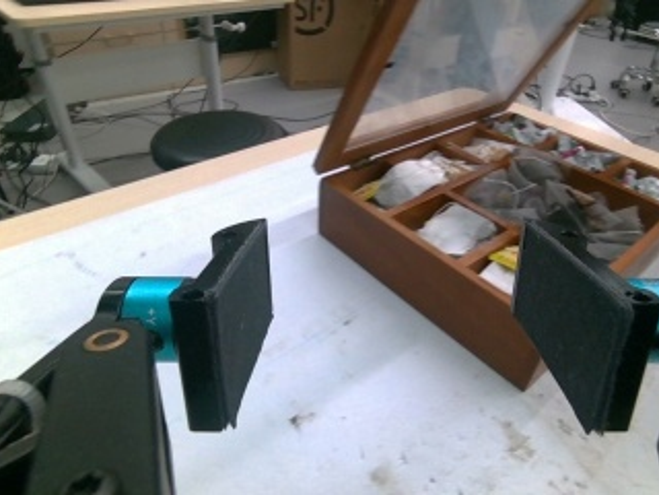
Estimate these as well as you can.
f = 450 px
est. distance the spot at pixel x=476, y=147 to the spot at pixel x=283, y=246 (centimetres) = 20.3
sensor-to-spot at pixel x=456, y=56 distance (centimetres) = 32.0
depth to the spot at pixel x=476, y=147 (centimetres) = 40.8
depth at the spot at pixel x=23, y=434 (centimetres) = 6.5
